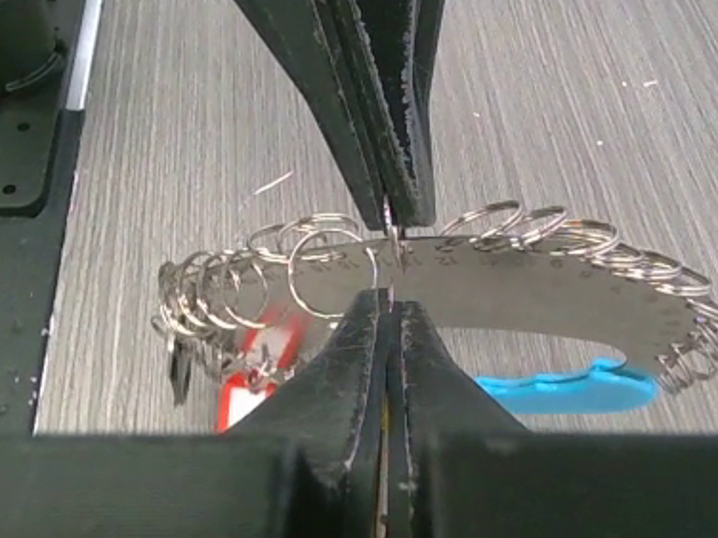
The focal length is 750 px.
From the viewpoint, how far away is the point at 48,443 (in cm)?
3.6

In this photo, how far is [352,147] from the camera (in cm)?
15.3

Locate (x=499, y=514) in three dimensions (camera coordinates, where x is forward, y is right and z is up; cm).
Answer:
(3.3, 0.6, -1.1)

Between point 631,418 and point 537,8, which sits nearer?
point 631,418

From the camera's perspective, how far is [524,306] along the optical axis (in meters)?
0.182

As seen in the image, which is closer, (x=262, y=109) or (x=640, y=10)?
(x=262, y=109)

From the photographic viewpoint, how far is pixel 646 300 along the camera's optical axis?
171 millimetres

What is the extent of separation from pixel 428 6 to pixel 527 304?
0.074 m

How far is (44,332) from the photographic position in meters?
0.338

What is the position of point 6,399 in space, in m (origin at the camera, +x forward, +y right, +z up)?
(0.322, -0.146, -0.054)

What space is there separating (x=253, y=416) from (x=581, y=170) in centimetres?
35.4

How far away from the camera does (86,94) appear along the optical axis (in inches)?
16.24

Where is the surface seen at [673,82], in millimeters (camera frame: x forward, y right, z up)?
(450, 196, 116)

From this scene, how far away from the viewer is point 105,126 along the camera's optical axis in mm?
401

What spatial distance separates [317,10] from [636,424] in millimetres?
269

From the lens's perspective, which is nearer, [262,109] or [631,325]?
[631,325]

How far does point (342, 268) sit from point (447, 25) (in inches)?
12.62

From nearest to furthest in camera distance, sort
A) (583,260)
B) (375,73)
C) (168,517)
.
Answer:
(168,517) → (375,73) → (583,260)

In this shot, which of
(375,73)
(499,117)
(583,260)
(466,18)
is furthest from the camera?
(466,18)

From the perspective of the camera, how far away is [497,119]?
42.3cm

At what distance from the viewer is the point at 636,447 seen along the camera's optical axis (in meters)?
0.034

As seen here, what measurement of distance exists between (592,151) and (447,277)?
0.270 metres

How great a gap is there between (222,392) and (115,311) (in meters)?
0.072
